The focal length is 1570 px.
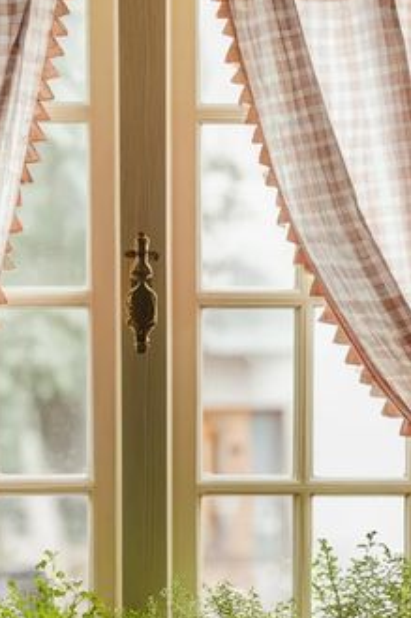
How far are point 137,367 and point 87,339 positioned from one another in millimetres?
146

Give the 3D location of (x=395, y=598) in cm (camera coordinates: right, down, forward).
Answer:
(31, 48, 260)

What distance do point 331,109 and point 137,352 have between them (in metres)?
0.53

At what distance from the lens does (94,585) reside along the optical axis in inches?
111

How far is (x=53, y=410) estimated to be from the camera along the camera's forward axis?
2869 mm

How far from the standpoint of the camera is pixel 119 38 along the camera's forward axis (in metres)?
2.79

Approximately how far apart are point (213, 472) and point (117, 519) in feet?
0.65

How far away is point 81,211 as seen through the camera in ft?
9.45

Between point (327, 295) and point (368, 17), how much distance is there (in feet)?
1.54

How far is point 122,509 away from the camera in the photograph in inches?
109

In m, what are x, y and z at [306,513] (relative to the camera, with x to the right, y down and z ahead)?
(0.19, 0.37, 2.86)

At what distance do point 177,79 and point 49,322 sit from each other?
0.50 m

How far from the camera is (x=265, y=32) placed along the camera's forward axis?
8.69 ft

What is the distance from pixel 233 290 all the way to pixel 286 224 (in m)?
0.27

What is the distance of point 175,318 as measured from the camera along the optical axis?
113 inches

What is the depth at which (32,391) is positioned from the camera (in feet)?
9.40

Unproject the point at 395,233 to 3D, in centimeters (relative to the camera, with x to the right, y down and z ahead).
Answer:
(32, -12, 264)

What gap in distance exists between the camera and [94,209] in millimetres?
2868
